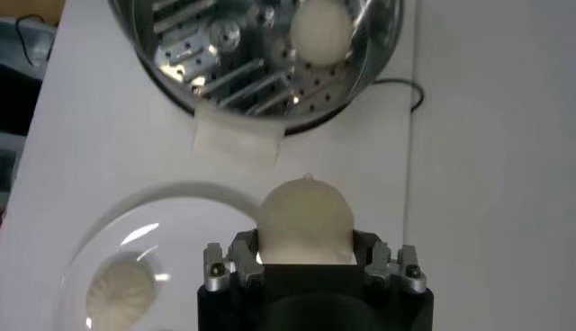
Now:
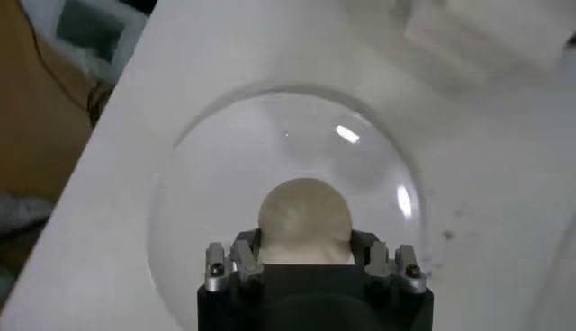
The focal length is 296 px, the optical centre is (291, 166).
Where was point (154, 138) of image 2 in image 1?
[44, 278]
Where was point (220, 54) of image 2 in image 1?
[85, 188]
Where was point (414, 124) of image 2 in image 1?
[262, 188]
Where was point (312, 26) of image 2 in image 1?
[156, 142]
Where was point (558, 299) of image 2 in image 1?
hidden
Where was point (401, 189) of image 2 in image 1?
hidden
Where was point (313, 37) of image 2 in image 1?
[160, 150]
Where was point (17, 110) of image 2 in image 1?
out of view
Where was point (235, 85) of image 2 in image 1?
[106, 209]
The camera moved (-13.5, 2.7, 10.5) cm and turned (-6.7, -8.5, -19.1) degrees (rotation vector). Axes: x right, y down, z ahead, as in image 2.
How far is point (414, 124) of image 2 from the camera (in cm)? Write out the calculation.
In image 1: (262, 188)
Lens distortion: small
Corrected for the turn = (262, 188) rotated by (6.7, 8.5, 19.1) degrees = (305, 150)
Shift in x = 305 - 414 = -109 px
Pixels from centre = 305 - 291 = 14 px
Depth = (focal length * move right - pixels from centre * move ahead) / shift = (296 * (-13.5) - 14 * 10.5) / (-109) = (-3996 - 147) / (-109) = -4143 / (-109) = 38.0 cm
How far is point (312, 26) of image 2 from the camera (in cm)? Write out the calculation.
In image 1: (156, 142)
Lens distortion: small
Corrected for the turn = (156, 142) rotated by (6.7, 8.5, 19.1) degrees = (223, 74)
Shift in x = 223 - 312 = -89 px
Pixels from centre = 223 - 291 = -68 px
Depth = (focal length * move right - pixels from centre * move ahead) / shift = (296 * (-13.5) - (-68) * 10.5) / (-89) = (-3996 - (-714)) / (-89) = -3282 / (-89) = 36.9 cm
